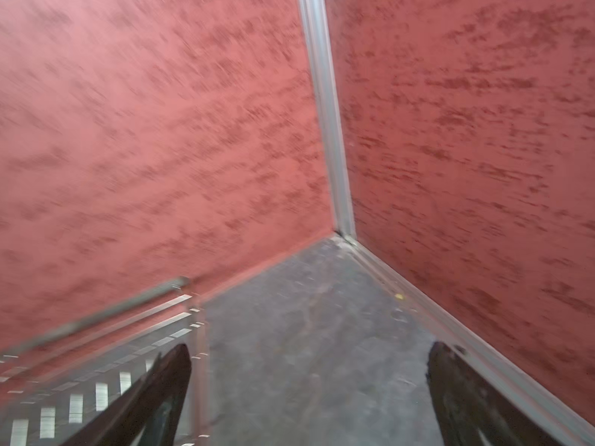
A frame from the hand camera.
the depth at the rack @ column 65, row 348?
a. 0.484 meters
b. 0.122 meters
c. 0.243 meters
a

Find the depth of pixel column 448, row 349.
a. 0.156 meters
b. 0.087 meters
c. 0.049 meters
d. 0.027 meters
b

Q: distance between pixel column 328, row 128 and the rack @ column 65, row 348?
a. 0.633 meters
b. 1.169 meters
a

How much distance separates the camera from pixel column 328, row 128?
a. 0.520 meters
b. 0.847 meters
a

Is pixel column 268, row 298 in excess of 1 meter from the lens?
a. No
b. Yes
a

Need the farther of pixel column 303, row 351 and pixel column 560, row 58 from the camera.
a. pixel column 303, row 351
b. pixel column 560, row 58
a

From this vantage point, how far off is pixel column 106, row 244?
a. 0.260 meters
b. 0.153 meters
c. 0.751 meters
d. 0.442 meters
d

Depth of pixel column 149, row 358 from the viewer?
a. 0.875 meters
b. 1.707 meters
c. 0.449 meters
c

